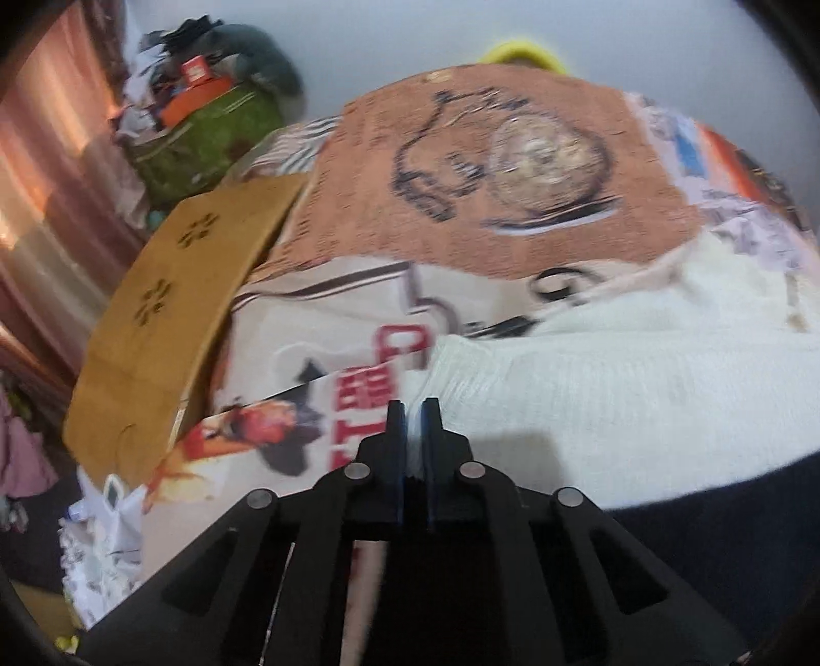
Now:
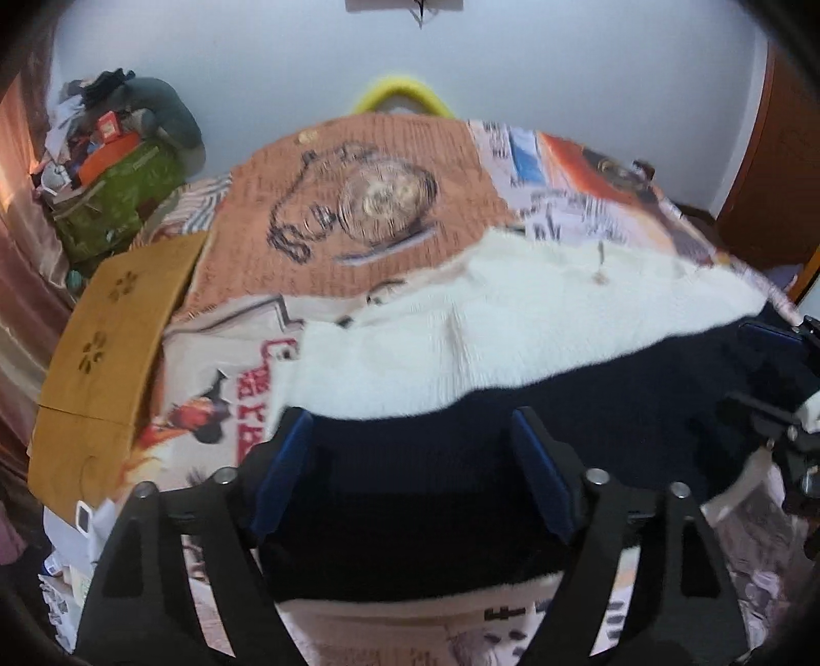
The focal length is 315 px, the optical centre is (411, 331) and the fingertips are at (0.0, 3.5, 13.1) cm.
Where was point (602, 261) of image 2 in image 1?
[796, 298]
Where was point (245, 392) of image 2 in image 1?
[348, 402]
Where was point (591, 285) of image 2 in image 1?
[790, 328]
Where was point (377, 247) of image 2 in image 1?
[539, 217]
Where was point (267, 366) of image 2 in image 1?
[386, 367]
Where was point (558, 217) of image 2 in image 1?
[756, 231]
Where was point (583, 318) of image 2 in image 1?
[798, 376]
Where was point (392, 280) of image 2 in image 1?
[569, 267]
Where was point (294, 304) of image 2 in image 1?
[428, 276]
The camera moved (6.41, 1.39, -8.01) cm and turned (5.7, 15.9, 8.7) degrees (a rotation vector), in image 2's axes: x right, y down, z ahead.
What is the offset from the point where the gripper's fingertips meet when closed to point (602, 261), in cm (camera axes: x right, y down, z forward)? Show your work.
In image 1: (796, 298)
Lens distortion: too large to triangulate
Depth ≈ 25.4 cm
Right of the camera ≈ 18.1 cm
Down from the camera ≈ -6.6 cm
Offset = (right, down, depth) − fingertips = (18.1, -6.6, 25.4) − (0.0, 3.5, 13.1) = (18.1, -10.1, 12.3) cm
Between the fingers? no
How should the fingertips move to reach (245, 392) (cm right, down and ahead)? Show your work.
In image 1: (348, 402)
Lens distortion: too large to triangulate
Depth ≈ 23.2 cm
Right of the camera ≈ -13.7 cm
Down from the camera ≈ 5.1 cm
Offset = (right, down, depth) − fingertips = (-13.7, 5.1, 23.2) − (0.0, 3.5, 13.1) = (-13.7, 1.6, 10.1) cm
Between the fingers? no
